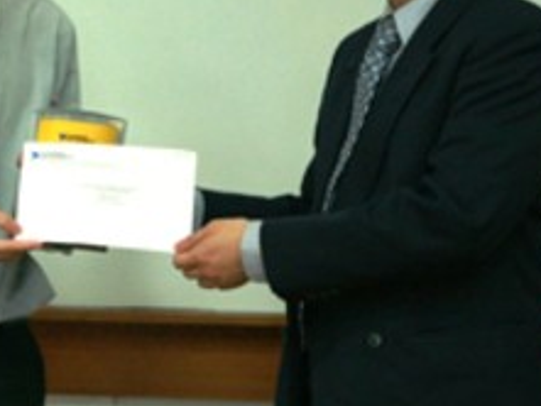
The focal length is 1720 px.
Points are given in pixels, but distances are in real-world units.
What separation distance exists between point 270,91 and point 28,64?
84 centimetres

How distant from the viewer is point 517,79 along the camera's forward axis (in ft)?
7.21

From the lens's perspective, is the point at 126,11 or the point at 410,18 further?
the point at 126,11

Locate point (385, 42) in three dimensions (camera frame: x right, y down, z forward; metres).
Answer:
(0.15, -0.21, 2.34)

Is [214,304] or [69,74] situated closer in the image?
[69,74]

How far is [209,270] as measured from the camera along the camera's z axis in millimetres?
2272

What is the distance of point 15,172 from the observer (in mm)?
2403

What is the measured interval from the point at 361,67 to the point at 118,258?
0.95 metres

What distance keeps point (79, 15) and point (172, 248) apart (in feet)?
3.23

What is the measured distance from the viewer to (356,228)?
216 cm

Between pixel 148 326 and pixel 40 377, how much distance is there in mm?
731

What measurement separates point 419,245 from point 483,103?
0.20m

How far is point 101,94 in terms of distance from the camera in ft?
10.4

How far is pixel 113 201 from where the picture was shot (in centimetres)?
227

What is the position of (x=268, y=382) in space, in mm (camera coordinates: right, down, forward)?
(-5, 329, 3179)

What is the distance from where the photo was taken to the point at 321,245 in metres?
2.17

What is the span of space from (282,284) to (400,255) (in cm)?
16

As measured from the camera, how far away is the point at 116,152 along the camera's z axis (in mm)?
2251

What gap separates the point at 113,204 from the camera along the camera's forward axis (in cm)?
227

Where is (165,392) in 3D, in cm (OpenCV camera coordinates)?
(-19, 35, 317)
